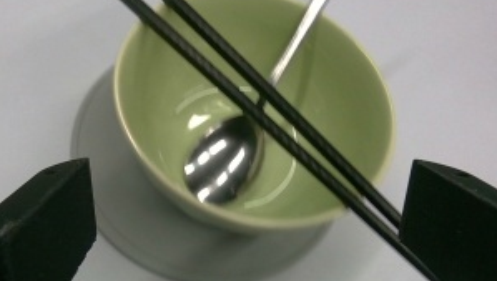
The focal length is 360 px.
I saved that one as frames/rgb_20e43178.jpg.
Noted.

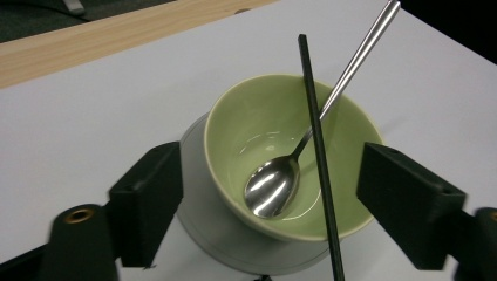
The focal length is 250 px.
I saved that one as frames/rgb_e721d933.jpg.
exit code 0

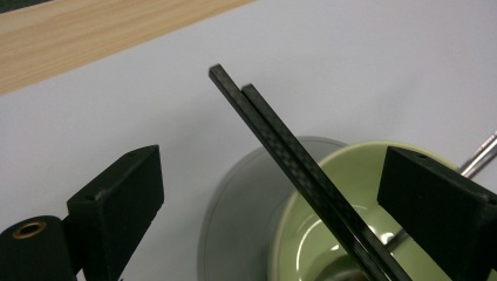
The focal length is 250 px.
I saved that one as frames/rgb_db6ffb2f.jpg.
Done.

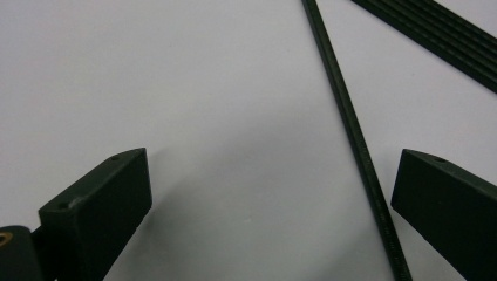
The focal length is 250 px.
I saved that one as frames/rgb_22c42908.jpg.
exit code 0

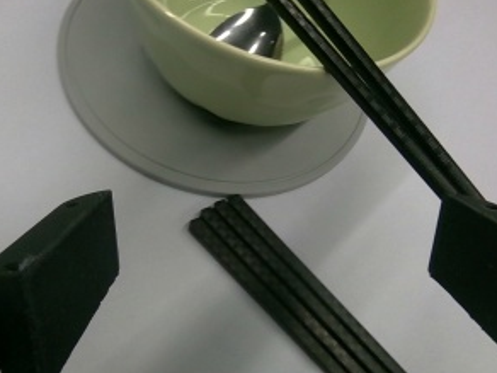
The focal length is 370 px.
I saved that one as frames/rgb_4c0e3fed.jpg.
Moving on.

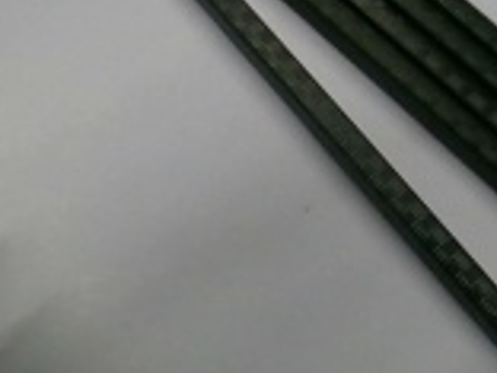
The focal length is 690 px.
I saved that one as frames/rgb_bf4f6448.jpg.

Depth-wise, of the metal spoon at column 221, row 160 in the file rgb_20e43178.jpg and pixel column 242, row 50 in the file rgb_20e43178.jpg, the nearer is the metal spoon at column 221, row 160 in the file rgb_20e43178.jpg.
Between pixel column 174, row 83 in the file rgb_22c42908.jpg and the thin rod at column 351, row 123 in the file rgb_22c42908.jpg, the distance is 8.6 centimeters.
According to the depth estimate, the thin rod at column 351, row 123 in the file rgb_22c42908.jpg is 11.4 centimeters from the camera.
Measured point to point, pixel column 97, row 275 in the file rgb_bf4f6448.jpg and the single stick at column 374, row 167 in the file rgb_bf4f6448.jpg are 4.8 centimeters apart.
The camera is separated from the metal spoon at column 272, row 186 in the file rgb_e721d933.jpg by 18.2 centimeters.
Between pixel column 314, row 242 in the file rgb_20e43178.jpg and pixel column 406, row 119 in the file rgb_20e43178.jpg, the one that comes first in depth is pixel column 314, row 242 in the file rgb_20e43178.jpg.
